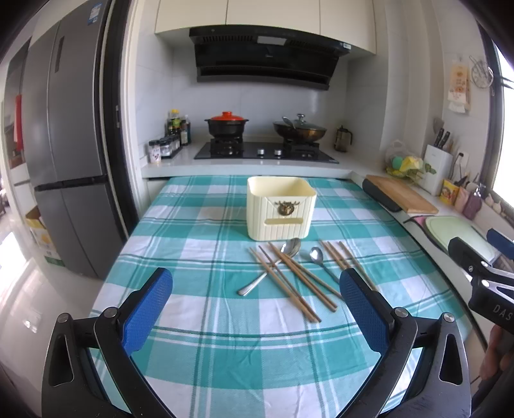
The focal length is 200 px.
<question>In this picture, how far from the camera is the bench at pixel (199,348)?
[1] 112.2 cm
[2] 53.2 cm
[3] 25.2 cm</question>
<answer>[3]</answer>
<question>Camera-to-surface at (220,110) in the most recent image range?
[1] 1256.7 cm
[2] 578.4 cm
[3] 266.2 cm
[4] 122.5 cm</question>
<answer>[4]</answer>
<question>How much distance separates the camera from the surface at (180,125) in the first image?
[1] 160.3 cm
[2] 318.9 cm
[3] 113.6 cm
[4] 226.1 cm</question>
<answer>[3]</answer>
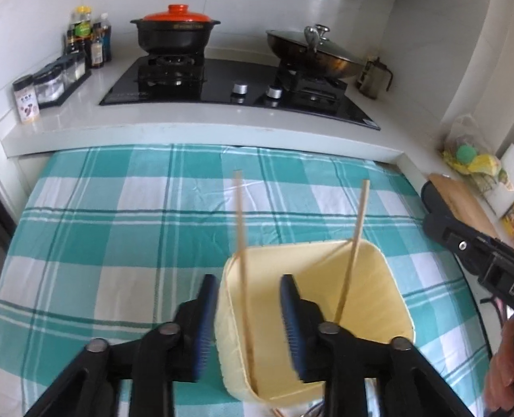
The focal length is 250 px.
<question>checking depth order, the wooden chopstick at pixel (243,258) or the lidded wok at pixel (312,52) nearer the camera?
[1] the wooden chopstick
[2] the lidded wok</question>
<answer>[1]</answer>
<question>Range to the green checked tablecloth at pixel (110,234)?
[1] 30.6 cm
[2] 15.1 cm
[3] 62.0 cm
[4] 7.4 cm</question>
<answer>[1]</answer>
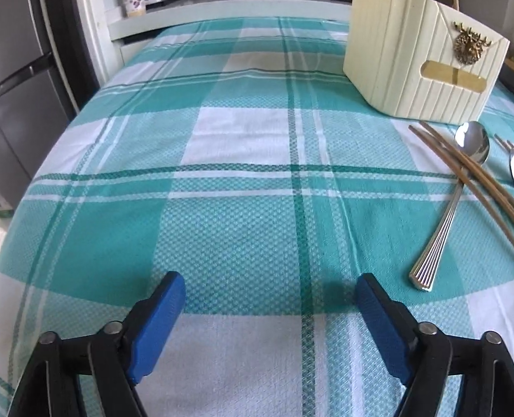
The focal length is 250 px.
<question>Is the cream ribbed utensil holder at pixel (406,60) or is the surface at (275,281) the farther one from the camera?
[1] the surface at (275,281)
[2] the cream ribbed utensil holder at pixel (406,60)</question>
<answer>[2]</answer>
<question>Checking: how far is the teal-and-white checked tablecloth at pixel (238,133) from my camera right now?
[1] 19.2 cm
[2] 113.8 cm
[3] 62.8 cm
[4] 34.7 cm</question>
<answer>[1]</answer>
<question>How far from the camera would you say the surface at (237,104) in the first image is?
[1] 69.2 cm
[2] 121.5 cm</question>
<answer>[2]</answer>
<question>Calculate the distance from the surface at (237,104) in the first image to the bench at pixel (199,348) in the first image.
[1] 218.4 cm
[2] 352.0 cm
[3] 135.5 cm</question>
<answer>[3]</answer>
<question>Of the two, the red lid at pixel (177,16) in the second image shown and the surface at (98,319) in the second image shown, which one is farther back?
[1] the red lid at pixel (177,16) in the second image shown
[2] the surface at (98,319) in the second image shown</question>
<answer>[1]</answer>
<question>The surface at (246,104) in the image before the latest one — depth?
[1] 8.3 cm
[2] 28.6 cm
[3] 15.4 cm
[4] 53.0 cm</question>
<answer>[4]</answer>
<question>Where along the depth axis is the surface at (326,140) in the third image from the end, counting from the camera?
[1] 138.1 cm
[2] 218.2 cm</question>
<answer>[1]</answer>
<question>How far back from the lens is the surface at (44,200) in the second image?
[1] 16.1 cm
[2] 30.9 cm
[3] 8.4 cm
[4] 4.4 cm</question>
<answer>[2]</answer>
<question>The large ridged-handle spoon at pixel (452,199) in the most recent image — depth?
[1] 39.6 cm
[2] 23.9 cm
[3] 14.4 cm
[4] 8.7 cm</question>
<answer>[3]</answer>
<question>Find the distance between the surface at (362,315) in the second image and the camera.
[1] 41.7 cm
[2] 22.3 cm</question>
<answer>[2]</answer>
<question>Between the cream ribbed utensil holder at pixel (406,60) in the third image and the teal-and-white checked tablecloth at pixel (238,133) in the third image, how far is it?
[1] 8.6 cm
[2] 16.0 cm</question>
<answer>[2]</answer>
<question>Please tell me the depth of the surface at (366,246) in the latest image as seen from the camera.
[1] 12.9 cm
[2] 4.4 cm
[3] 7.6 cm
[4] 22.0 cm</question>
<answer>[1]</answer>
